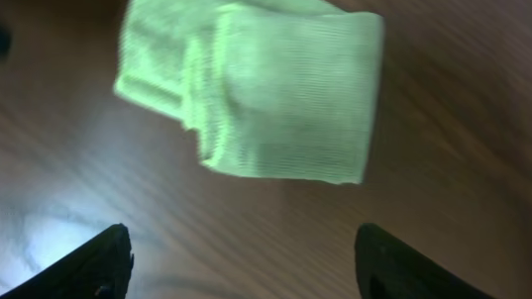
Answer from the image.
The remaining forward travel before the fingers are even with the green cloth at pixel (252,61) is 135 millimeters.
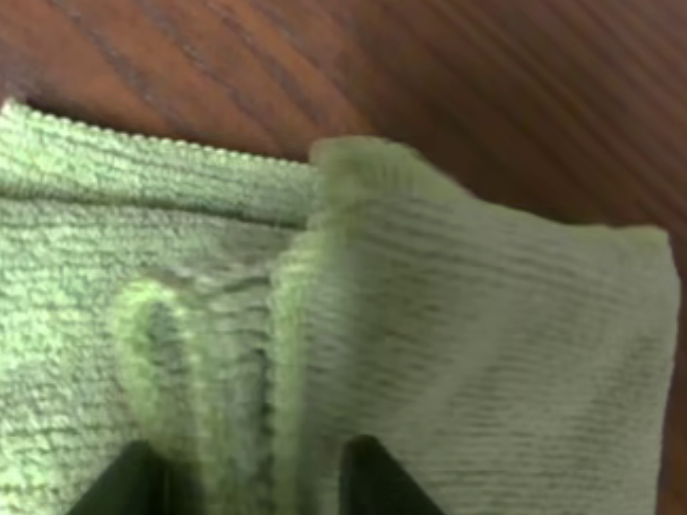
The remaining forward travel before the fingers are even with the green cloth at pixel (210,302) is 26 millimeters.
